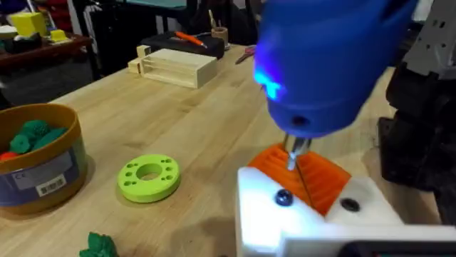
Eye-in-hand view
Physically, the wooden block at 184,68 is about 0.22 metres in length.
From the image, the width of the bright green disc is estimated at 0.09 metres.
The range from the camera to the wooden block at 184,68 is 0.68 metres.
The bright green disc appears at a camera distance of 0.40 metres.
